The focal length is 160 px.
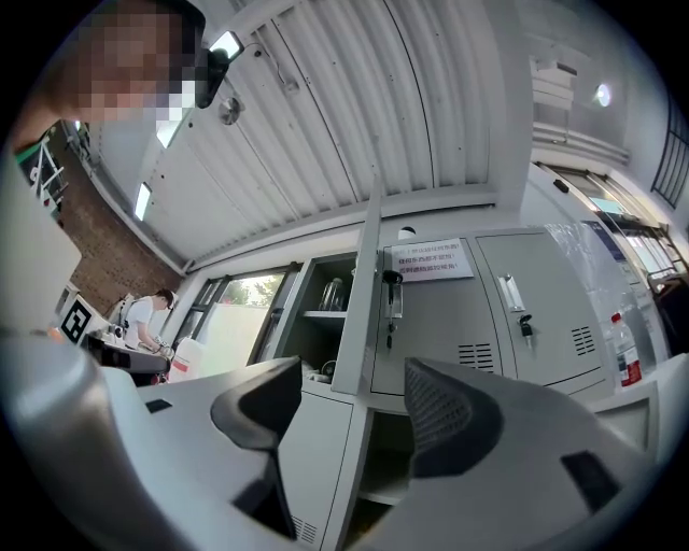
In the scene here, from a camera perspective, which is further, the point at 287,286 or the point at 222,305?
the point at 222,305

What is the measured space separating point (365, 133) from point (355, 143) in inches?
4.41

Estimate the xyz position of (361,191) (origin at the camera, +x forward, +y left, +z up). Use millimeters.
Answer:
(1448, -128, 848)

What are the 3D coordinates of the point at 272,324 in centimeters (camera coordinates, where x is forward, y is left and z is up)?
(153.7, 76.1, -46.2)

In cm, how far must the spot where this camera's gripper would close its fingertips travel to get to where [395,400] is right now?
26.0

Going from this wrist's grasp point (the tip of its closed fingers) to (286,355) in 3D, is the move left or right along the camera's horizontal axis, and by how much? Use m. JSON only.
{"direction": "left", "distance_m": 0.182}

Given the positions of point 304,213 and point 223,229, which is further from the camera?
point 223,229

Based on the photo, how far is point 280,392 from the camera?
6.7 centimetres

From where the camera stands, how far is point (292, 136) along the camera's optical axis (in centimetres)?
108.8

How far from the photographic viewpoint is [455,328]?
0.303 meters

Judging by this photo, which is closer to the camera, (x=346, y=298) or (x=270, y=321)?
(x=346, y=298)

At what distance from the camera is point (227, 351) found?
5.274 feet

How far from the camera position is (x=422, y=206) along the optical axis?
1248 mm

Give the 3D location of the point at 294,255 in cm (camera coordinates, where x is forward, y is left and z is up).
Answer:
(189.5, 64.3, 28.3)

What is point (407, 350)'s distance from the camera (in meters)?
0.318

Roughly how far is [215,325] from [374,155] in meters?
2.920

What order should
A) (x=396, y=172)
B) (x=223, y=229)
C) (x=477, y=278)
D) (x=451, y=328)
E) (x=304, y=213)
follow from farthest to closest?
1. (x=223, y=229)
2. (x=304, y=213)
3. (x=396, y=172)
4. (x=477, y=278)
5. (x=451, y=328)

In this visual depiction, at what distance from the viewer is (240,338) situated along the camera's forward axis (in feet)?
5.411

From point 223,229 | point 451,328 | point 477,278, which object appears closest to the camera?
point 451,328

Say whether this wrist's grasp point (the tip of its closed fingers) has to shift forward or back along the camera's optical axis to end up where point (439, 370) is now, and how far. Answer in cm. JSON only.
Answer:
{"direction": "back", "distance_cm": 4.0}

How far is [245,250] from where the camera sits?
7.047 ft

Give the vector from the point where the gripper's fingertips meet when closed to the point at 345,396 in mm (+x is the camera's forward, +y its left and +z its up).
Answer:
(194, -1, -196)

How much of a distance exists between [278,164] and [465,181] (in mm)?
1748

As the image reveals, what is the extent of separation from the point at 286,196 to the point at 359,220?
845 mm

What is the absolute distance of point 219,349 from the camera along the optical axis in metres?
1.684

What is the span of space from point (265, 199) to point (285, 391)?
2076 millimetres

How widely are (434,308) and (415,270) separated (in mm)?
122
